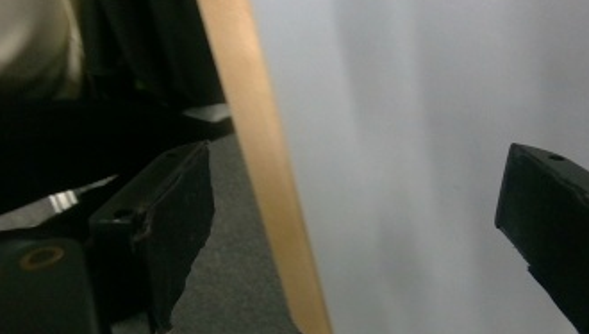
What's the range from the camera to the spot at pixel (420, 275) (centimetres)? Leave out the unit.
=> 21
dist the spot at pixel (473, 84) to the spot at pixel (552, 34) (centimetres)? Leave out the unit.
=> 3
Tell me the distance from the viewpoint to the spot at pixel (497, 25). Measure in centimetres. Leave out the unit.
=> 15
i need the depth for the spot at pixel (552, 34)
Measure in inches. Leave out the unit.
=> 6
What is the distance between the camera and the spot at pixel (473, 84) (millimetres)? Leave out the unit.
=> 162
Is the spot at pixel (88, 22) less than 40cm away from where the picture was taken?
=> yes
